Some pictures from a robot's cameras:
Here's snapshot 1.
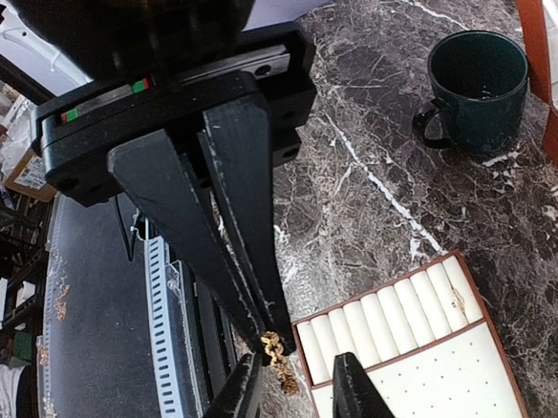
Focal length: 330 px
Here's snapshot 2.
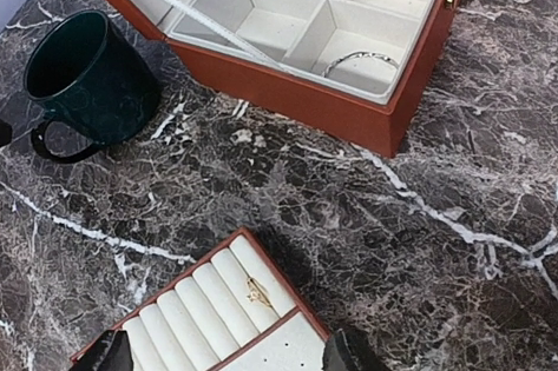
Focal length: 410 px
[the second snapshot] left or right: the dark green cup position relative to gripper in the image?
Left.

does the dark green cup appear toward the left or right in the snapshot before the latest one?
Right.

